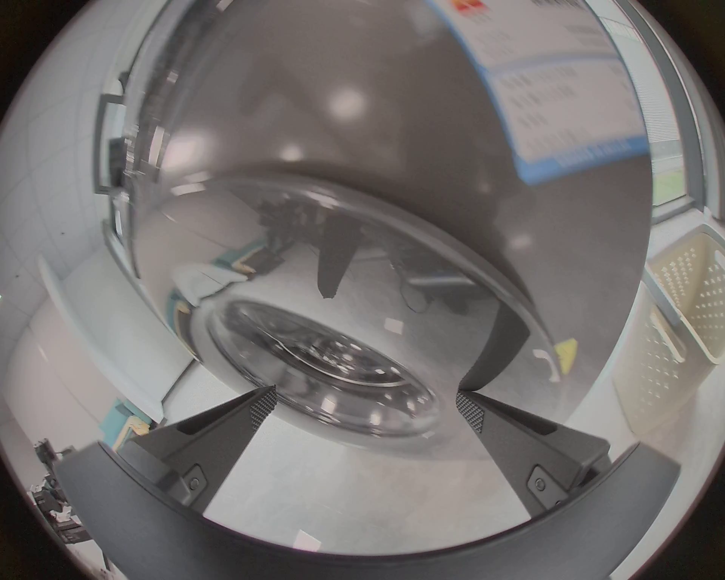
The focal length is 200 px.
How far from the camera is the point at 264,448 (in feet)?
0.954
